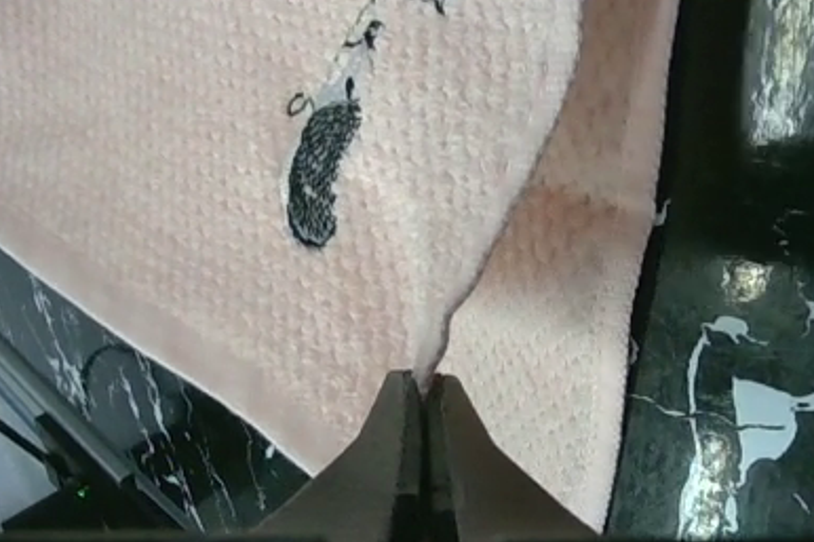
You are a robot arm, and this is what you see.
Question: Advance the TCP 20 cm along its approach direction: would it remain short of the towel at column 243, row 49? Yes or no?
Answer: No

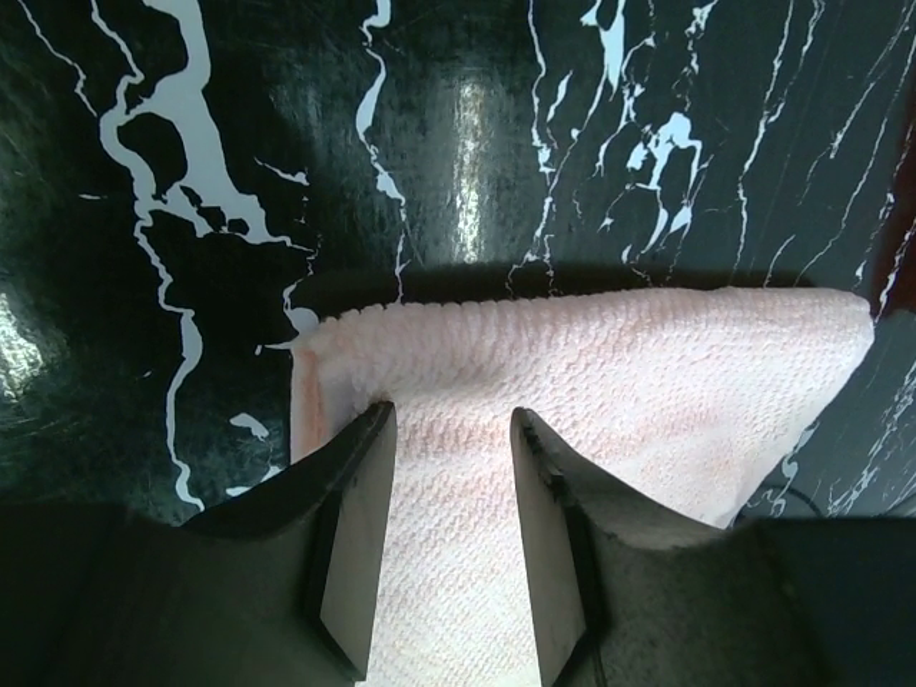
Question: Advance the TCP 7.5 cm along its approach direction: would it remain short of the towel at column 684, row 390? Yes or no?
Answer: No

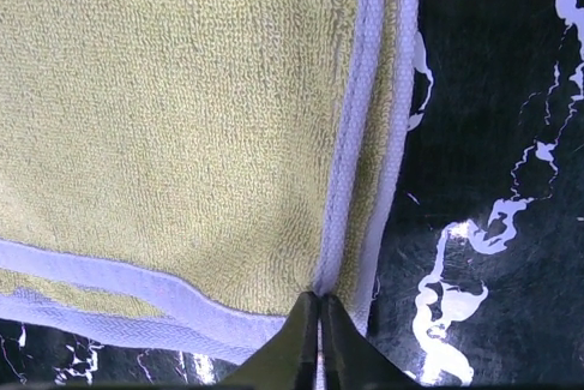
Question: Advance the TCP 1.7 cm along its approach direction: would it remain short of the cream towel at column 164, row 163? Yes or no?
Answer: Yes

